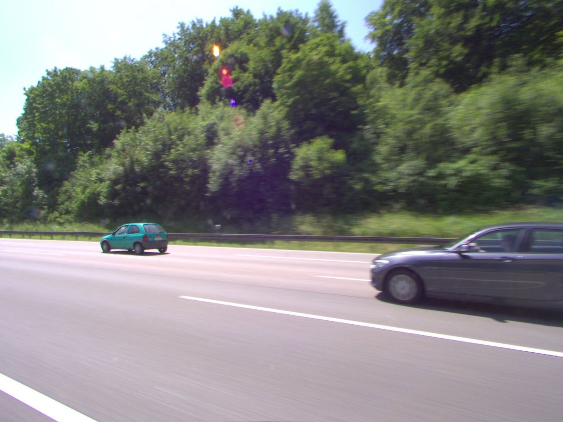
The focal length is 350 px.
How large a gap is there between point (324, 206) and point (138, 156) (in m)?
18.5

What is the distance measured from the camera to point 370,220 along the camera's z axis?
21757 millimetres

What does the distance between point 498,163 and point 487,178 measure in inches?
62.8

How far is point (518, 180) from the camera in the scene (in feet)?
63.4

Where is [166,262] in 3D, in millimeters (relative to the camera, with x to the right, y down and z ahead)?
(-4269, 1822, 12571)

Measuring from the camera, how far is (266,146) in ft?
87.2

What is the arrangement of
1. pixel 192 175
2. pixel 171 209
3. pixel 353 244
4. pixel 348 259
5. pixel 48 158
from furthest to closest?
1. pixel 48 158
2. pixel 171 209
3. pixel 192 175
4. pixel 353 244
5. pixel 348 259

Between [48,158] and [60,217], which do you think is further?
[48,158]

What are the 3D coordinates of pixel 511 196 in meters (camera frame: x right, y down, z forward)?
(12.31, -0.73, 19.22)

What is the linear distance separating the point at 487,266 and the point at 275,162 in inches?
804

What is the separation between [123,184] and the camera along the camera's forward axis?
3333 cm

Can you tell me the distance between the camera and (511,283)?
543 cm

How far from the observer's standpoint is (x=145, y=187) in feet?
113

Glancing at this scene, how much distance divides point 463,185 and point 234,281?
16918 mm

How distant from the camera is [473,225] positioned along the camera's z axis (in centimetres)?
1864

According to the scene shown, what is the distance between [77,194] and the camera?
40329 millimetres

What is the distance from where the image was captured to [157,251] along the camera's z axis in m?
14.8

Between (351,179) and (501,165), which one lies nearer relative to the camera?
(501,165)

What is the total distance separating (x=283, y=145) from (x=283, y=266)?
648 inches

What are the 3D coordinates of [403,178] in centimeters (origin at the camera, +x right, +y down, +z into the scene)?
(766, -194, 2222)

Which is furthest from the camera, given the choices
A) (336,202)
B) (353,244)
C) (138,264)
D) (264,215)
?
(264,215)

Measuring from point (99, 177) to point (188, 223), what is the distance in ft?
56.1

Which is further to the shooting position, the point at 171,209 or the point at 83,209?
the point at 83,209
